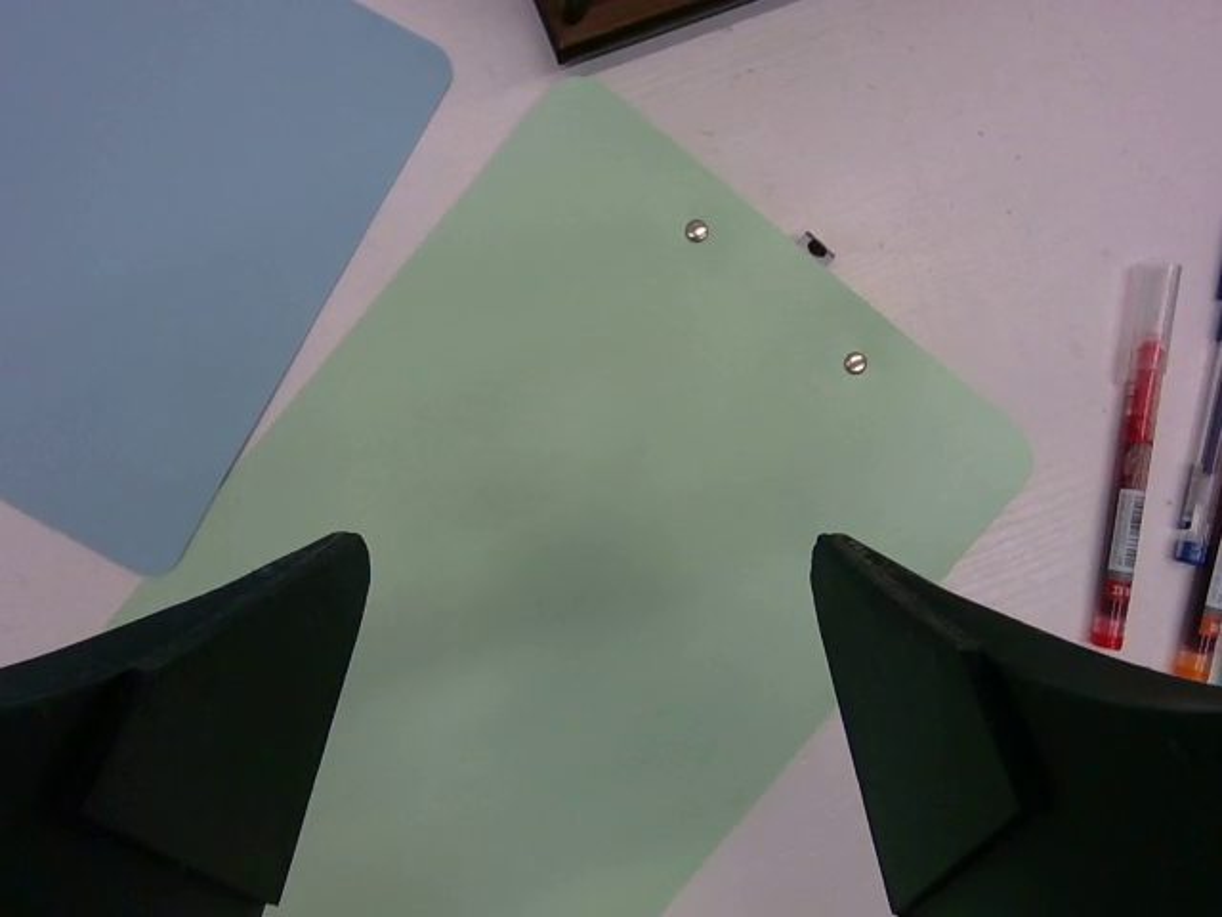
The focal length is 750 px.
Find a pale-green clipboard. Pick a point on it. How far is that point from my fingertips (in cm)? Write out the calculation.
Where the fingertips would meet: pixel (586, 551), depth ≈ 14.9 cm
Pale-green clipboard: pixel (592, 430), depth ≈ 26.8 cm
Ahead = object depth - fingertip depth = 26.8 - 14.9 = 11.9 cm
Right of the fingertips ≈ -0.3 cm
Down from the fingertips ≈ -3.0 cm
Total distance = √(ahead² + right² + down²) = √(11.9² + (-0.3)² + (-3.0)²) = 12.3 cm
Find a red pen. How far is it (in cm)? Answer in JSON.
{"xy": [1152, 287], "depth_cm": 27.5}
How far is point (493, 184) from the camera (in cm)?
26.8
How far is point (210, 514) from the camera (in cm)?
26.3
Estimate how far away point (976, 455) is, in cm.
27.2
